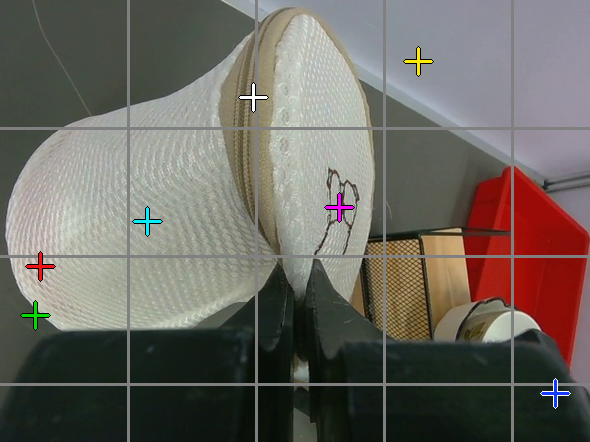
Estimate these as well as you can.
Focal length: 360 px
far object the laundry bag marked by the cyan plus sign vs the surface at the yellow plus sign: the surface at the yellow plus sign
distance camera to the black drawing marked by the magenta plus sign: 16.4 cm
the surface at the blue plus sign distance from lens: 3.0 cm
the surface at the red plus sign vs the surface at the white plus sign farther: the surface at the red plus sign
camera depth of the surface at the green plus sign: 38.2 cm
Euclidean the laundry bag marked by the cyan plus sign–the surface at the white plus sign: 7.2 cm
